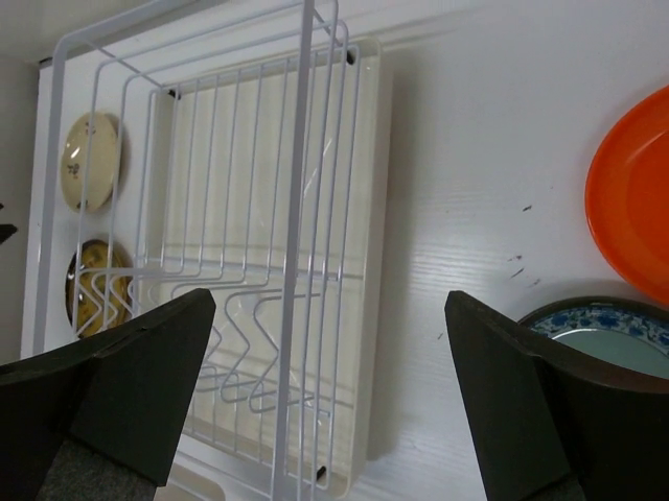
Relative to the dish rack at (249, 192), the orange plate at (628, 177) is on the right in the image.
Relative to the orange plate at (628, 177), the dish rack at (249, 192) in camera depth is farther.
With the blue-patterned plate at (623, 333) as the reference, the dish rack at (249, 192) lies to the left in the picture.
the blue-patterned plate at (623, 333) is the destination; in depth from the camera, the dish rack at (249, 192) goes closer
For the dish rack at (249, 192) versus the blue-patterned plate at (623, 333) in the camera frame, the vertical direction is up.
